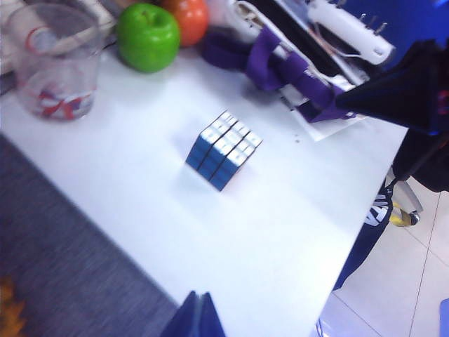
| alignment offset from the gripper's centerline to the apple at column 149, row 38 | Left: 9 cm; up: 3 cm. |
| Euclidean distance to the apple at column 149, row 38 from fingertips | 36 cm. |
